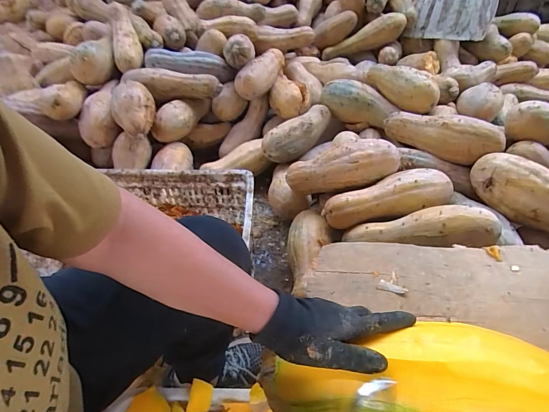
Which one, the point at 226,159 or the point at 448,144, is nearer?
the point at 448,144

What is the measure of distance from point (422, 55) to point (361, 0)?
1.304 ft

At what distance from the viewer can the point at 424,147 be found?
1003mm

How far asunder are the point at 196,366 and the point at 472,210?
627 mm

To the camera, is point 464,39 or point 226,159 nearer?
point 226,159

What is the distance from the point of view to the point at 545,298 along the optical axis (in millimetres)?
509

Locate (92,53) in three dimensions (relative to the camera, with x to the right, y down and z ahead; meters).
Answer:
(-0.546, -0.457, 1.045)

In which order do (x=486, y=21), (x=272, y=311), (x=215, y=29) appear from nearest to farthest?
(x=272, y=311) → (x=215, y=29) → (x=486, y=21)

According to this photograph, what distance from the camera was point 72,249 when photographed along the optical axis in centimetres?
27.2

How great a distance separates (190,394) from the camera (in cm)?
47.9

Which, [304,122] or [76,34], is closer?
[304,122]

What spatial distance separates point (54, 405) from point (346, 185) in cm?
77.4

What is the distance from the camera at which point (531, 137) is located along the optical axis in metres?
0.940

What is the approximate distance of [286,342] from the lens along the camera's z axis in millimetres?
341

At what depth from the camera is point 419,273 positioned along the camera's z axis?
21.90 inches

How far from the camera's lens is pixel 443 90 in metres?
1.120

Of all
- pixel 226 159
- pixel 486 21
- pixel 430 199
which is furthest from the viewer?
pixel 486 21

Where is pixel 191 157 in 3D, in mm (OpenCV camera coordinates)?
(-272, -160, 1137)

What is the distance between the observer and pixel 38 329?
0.756 ft

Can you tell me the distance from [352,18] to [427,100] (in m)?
0.722

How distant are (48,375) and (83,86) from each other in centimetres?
109.5

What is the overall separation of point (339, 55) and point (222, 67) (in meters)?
0.706

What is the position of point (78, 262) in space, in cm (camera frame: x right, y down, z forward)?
(-17.2, 5.0, 30.6)
